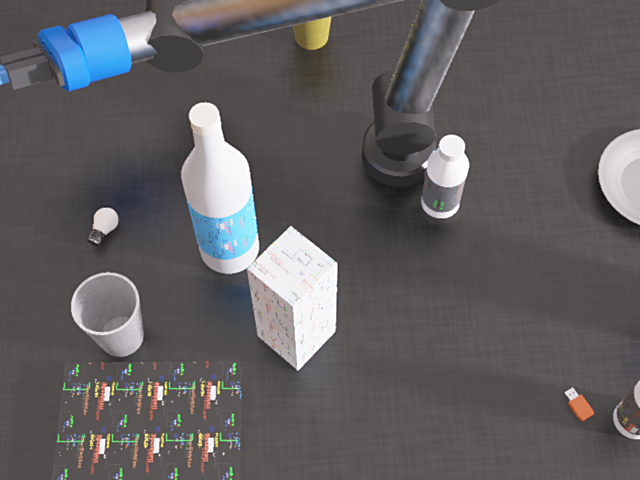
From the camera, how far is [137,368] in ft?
3.836

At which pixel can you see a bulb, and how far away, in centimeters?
(102, 225), 125.5 centimeters

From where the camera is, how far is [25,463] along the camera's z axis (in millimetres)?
1142

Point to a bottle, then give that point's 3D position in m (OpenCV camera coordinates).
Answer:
(219, 196), at (-0.111, -0.048, 1.082)

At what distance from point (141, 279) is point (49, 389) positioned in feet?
0.577

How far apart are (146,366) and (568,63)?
72.8 cm

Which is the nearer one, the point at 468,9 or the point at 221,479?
the point at 468,9

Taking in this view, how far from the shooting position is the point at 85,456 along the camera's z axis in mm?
1121

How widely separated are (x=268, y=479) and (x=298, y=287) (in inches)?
9.94

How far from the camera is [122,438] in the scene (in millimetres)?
1131

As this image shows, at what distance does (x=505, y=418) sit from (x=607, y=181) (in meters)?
0.354

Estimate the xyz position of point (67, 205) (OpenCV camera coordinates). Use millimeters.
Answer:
(-334, -46, 1297)

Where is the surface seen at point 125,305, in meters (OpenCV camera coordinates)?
(-0.237, 0.080, 1.195)

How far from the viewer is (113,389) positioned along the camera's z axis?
1.157 metres

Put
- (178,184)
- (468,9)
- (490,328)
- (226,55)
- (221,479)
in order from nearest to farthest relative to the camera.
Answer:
(468,9)
(221,479)
(490,328)
(178,184)
(226,55)

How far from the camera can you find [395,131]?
1200 millimetres

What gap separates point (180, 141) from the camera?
4.403ft

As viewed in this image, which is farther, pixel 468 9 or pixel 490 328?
pixel 490 328

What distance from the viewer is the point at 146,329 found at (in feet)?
3.994
